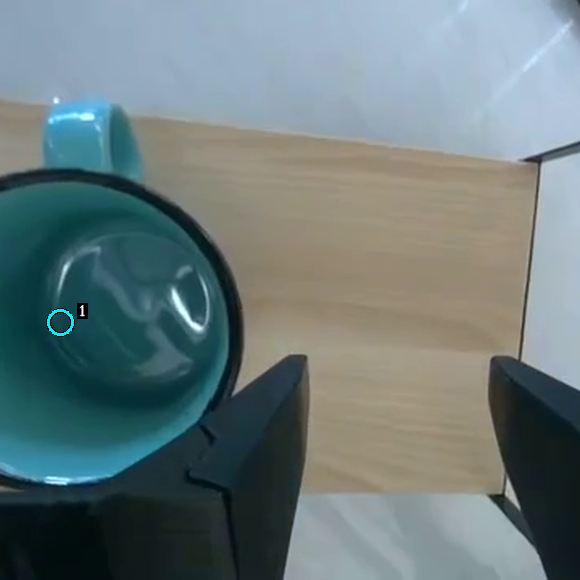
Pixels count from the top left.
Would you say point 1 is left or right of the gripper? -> Left.
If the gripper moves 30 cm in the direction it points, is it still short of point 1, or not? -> No.
